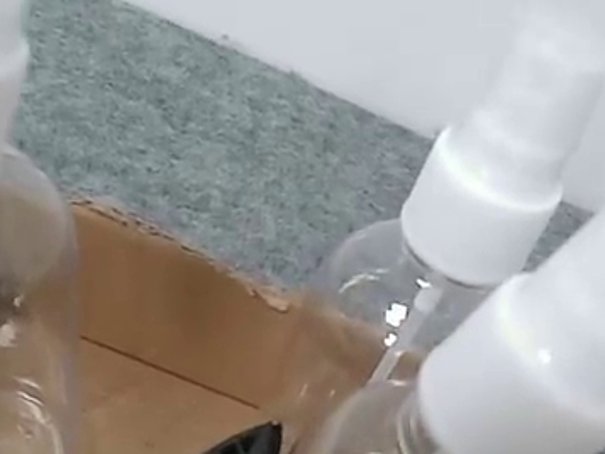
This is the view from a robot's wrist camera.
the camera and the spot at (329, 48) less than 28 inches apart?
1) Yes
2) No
1) Yes

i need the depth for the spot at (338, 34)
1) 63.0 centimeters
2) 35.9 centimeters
2) 35.9 centimeters

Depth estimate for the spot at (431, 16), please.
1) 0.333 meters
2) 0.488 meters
1) 0.333 meters

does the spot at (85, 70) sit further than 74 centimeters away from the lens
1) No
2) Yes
1) No

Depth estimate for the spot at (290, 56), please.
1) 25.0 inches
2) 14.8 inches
2) 14.8 inches

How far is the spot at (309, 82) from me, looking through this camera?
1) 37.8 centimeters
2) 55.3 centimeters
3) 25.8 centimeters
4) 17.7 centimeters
1) 37.8 centimeters

